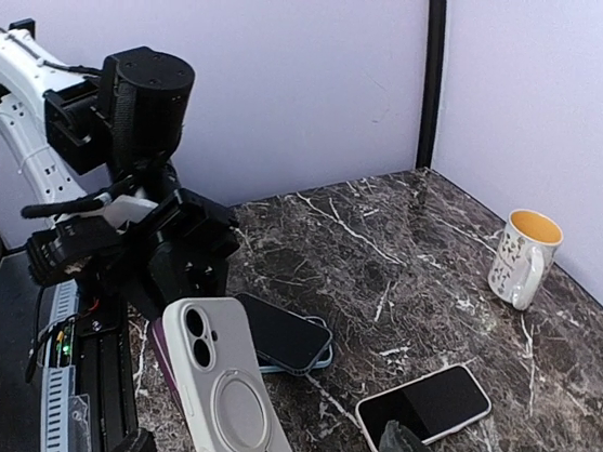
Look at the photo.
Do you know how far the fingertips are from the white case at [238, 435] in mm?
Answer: 120 mm.
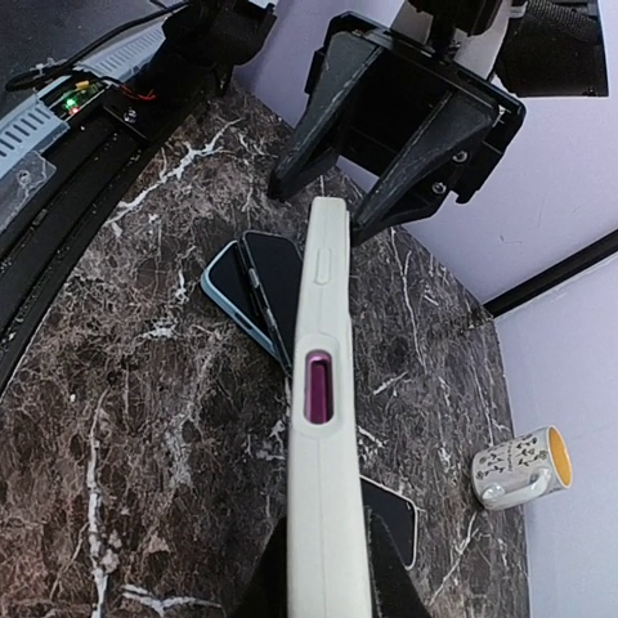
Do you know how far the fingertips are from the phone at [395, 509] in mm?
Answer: 340 mm.
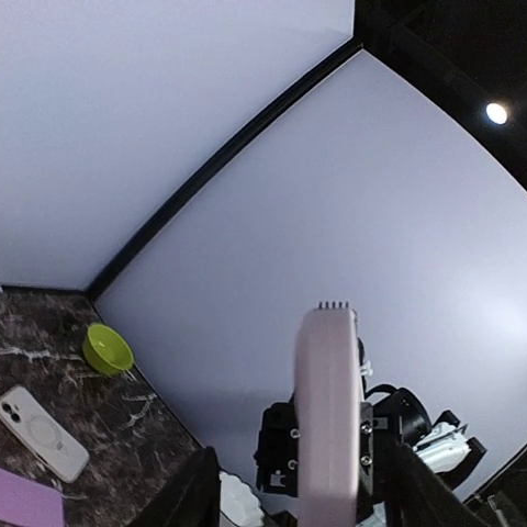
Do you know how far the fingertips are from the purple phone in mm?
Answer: 449 mm.
